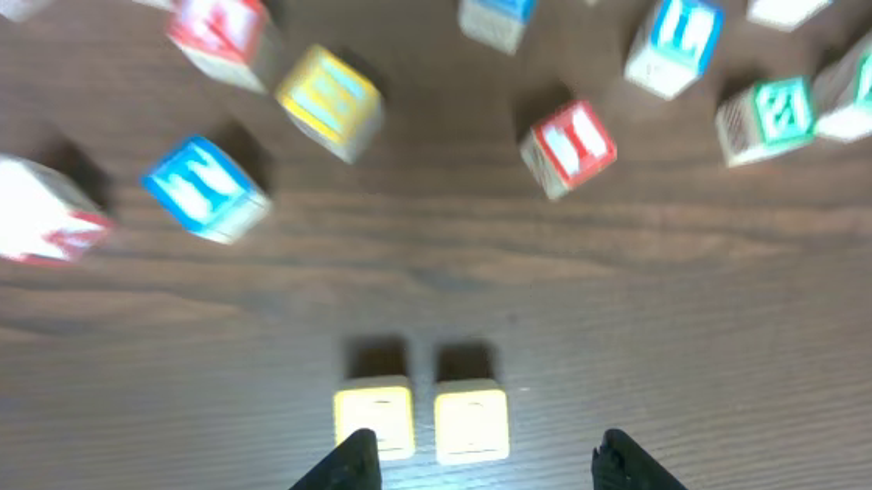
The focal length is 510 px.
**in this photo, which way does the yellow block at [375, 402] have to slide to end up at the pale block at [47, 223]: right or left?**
Left.

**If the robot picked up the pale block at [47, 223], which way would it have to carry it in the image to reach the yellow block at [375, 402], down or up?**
Down.

